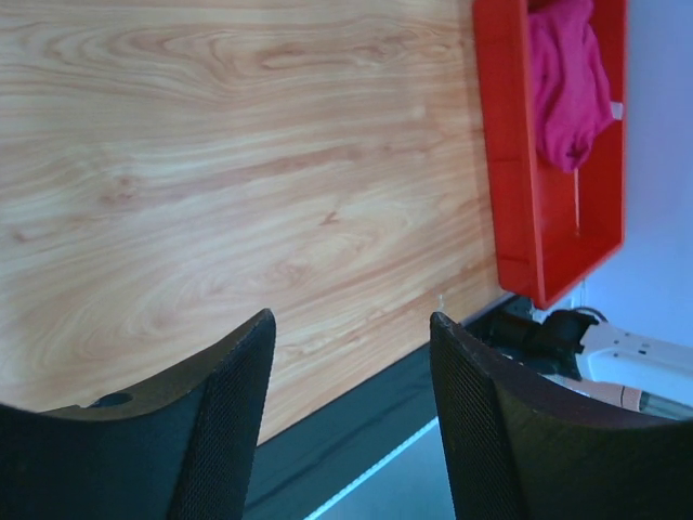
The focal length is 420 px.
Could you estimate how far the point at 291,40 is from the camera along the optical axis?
38.9cm

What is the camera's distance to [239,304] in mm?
396

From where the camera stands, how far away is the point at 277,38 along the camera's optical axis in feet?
1.247

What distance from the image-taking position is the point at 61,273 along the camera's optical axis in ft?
1.001

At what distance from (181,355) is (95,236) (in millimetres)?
122

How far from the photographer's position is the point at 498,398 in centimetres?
8.0

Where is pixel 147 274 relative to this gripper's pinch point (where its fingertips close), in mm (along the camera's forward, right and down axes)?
(193, -167, -11)

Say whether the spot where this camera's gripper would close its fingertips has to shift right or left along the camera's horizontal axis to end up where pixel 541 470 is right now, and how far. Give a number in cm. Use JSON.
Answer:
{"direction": "right", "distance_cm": 2.9}

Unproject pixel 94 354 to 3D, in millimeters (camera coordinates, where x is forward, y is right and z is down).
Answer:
(327, -202, 72)

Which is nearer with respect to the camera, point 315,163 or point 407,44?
point 315,163

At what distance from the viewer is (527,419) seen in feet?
0.218

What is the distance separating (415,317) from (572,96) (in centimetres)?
38.7

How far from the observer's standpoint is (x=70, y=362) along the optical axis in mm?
317

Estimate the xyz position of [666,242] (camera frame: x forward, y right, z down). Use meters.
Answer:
(0.720, 0.539, -0.036)

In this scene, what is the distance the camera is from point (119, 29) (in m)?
0.305

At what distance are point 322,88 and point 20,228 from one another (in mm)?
280

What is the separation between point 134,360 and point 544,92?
60.0 centimetres

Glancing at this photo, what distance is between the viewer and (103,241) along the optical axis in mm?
319

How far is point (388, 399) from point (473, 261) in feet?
0.757

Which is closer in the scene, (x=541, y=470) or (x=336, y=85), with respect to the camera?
(x=541, y=470)

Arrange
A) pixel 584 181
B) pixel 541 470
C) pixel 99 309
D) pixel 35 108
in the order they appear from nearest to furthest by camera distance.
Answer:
pixel 541 470 < pixel 35 108 < pixel 99 309 < pixel 584 181

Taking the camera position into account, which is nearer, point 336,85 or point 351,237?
point 336,85

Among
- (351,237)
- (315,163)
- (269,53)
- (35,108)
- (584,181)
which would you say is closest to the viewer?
(35,108)

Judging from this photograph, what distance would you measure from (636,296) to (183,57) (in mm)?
840

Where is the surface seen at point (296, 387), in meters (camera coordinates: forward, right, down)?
(0.450, -0.062, 0.132)

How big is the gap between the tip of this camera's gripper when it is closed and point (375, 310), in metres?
0.359

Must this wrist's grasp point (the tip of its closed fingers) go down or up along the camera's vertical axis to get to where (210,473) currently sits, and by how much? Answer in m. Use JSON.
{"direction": "down", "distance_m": 0.021}
